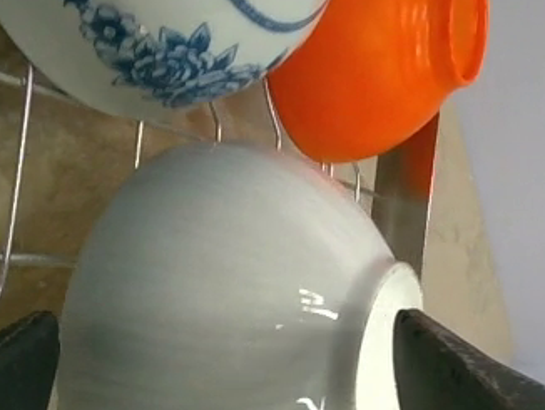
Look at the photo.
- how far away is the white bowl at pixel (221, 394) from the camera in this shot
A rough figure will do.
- Roughly 148 millimetres.
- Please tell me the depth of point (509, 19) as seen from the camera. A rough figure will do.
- Roughly 519 millimetres.
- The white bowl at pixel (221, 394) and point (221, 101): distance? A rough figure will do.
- Looks like 170 millimetres.
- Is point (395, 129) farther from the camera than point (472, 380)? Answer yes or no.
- Yes.
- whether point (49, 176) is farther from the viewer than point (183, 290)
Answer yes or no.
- Yes.
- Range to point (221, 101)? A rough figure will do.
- I'd say 292 millimetres.
